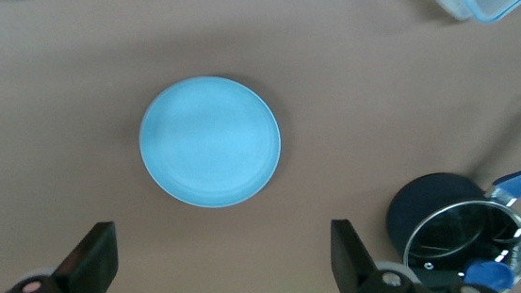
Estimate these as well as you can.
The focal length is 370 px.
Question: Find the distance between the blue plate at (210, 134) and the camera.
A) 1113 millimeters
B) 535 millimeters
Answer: B) 535 millimeters

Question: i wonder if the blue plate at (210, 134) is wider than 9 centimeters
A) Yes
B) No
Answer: A) Yes

